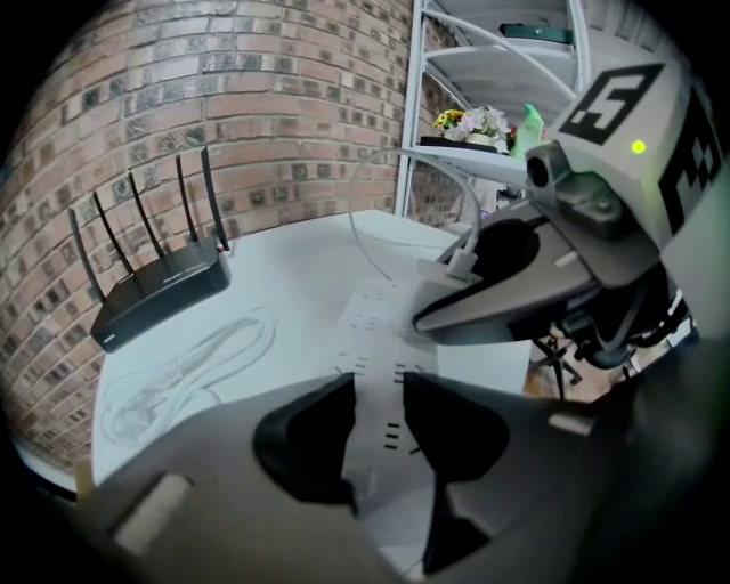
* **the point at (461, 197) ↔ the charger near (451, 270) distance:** 145 cm.
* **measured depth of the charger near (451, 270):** 11 cm.
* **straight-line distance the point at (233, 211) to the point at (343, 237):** 30 cm.
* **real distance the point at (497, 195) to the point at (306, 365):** 231 cm.
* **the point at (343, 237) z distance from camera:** 39 cm.
